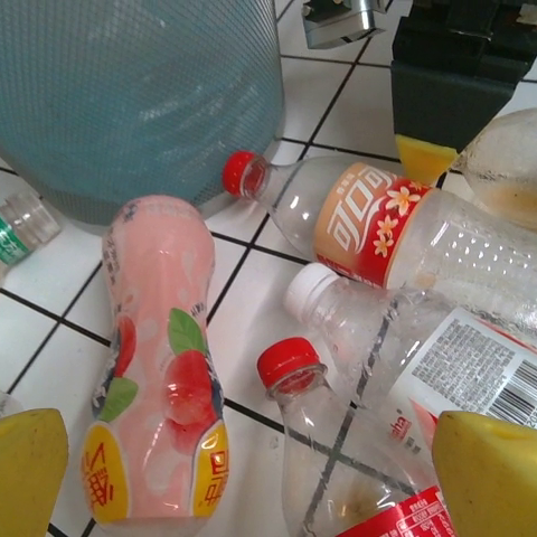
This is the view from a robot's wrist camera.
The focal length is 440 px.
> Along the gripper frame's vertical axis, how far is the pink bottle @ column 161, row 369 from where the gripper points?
5.5 centimeters down.
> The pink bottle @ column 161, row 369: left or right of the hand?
Left.
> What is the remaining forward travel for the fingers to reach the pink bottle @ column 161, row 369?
8.9 centimeters.
